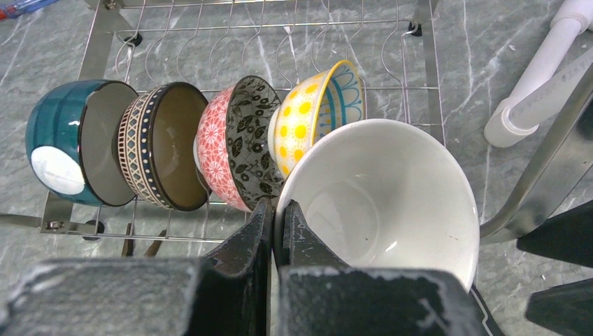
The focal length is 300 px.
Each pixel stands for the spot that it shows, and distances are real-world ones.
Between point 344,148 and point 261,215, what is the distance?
0.229ft

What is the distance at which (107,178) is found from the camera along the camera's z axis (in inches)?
9.70

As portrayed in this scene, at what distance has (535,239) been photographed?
0.182 meters

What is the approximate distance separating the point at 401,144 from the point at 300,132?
71mm

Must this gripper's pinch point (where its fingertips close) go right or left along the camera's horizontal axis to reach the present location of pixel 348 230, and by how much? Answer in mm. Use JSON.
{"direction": "right", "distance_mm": 40}

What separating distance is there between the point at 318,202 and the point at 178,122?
15.2 cm

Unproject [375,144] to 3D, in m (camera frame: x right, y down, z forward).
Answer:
(0.044, -0.014, 0.168)

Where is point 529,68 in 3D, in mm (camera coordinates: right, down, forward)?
(255, -111, 325)

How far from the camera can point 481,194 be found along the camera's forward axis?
1.031 feet

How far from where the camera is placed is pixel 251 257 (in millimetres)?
78

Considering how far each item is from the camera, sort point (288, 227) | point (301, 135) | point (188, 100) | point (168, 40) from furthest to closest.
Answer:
1. point (168, 40)
2. point (188, 100)
3. point (301, 135)
4. point (288, 227)

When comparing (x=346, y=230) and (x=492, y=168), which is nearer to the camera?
(x=346, y=230)

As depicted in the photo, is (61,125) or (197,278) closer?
(197,278)

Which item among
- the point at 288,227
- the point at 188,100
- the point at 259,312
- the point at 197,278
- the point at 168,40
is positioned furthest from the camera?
the point at 168,40

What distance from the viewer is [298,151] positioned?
212 millimetres

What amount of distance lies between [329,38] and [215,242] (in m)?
0.287

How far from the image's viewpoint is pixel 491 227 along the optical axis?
18.0 cm

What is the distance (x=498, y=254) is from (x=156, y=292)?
349 millimetres

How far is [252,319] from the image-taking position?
0.060 meters

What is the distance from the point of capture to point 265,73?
382 mm

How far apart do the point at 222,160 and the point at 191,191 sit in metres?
0.079

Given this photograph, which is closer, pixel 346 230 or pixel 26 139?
pixel 346 230

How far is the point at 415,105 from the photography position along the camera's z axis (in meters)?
0.350

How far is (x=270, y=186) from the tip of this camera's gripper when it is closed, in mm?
147

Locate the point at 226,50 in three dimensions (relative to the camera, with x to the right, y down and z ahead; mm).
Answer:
(-91, -159, 399)

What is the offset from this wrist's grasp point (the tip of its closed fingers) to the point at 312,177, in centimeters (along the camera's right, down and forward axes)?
(1.5, -1.3, 1.8)

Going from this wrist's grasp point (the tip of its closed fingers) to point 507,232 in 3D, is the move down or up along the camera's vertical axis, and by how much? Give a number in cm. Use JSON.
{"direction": "down", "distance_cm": 2.0}
